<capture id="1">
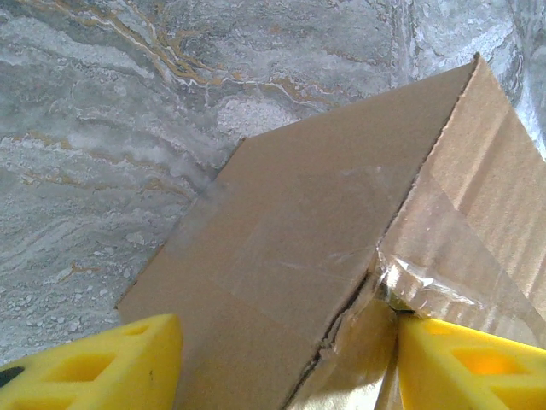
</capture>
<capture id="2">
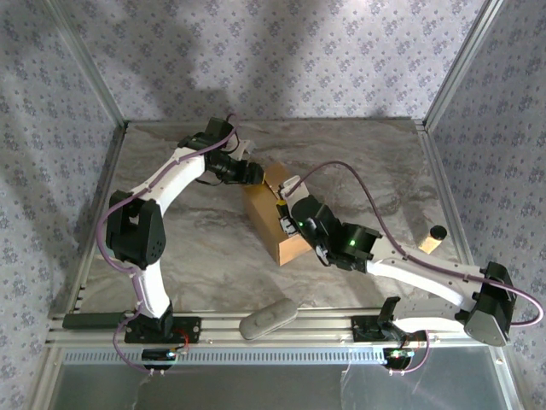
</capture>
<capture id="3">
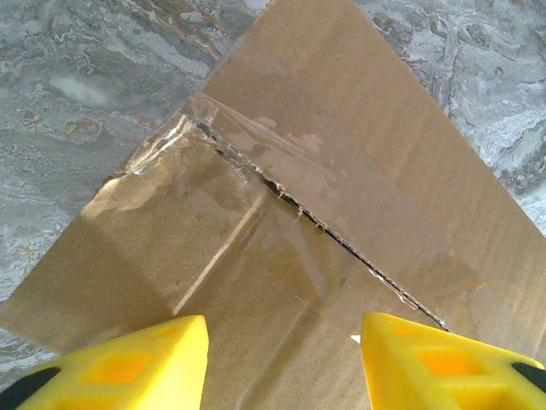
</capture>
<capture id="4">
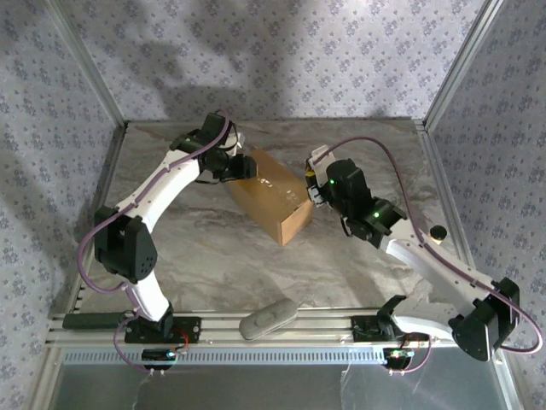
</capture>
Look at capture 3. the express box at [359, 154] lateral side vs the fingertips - right
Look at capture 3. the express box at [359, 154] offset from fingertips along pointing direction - 1.1 inches
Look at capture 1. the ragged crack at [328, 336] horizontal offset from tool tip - 0.4 inches to the right
